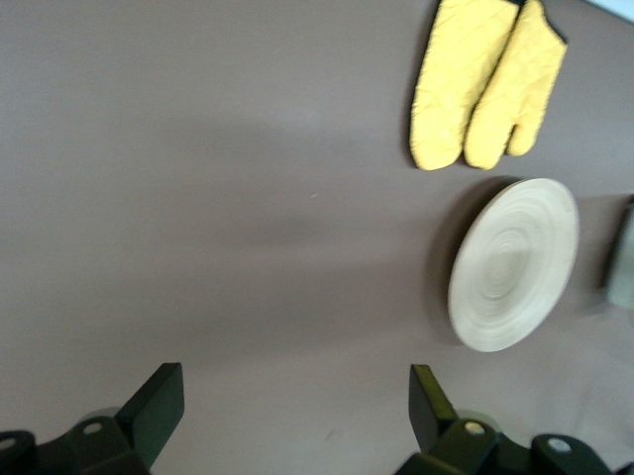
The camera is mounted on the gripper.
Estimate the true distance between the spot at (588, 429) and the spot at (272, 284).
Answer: 43.6 in
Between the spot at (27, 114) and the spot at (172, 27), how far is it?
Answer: 5.7 in
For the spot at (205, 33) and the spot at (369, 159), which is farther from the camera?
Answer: the spot at (369, 159)
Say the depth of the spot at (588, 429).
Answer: 41.8 in
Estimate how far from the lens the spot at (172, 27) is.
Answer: 13.6 in
